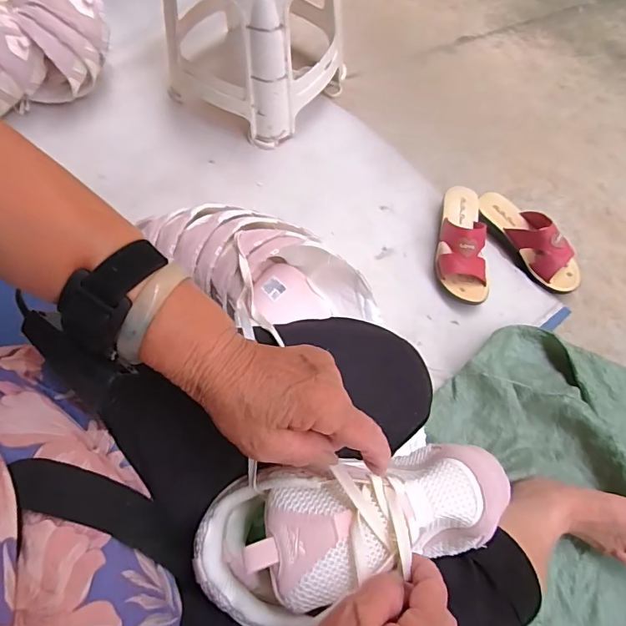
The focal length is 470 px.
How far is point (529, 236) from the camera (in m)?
0.81
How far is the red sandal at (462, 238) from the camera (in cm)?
82.2
